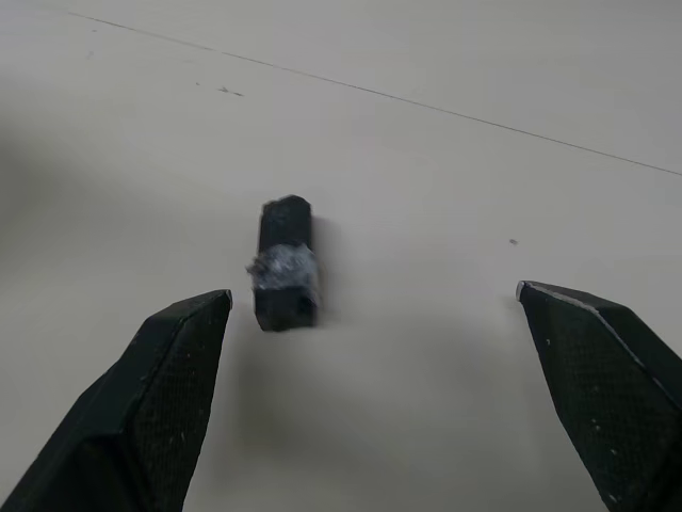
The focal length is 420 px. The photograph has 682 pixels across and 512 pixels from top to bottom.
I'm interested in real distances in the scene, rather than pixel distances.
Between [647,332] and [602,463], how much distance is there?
0.078ft

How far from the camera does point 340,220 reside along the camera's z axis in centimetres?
14.1

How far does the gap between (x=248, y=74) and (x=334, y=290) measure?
0.13m

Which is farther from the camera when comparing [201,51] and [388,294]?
[201,51]

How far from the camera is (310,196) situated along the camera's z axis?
0.15 m

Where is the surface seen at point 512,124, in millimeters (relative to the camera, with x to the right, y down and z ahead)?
(79, -58, 184)

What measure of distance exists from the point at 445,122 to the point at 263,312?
125mm

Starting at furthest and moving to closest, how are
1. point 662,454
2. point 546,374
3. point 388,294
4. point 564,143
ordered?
point 564,143 → point 388,294 → point 546,374 → point 662,454

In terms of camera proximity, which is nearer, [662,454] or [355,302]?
[662,454]

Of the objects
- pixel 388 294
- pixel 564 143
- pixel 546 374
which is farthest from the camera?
pixel 564 143

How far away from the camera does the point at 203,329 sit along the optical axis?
8.3cm

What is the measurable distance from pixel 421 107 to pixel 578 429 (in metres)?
0.15

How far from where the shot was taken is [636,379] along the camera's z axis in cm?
6.3

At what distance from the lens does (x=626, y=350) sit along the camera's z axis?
0.07 metres

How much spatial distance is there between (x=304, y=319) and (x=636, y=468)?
76 mm

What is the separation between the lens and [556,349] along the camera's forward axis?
0.280 feet

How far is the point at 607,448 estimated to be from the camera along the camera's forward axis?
0.07m

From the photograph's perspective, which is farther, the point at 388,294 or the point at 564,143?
the point at 564,143

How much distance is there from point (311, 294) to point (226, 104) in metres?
0.12

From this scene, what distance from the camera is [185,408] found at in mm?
73

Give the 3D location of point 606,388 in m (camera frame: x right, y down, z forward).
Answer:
(0.046, 0.022, 0.069)

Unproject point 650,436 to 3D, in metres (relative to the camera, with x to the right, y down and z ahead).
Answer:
(0.046, 0.027, 0.060)

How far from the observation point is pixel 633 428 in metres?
0.06
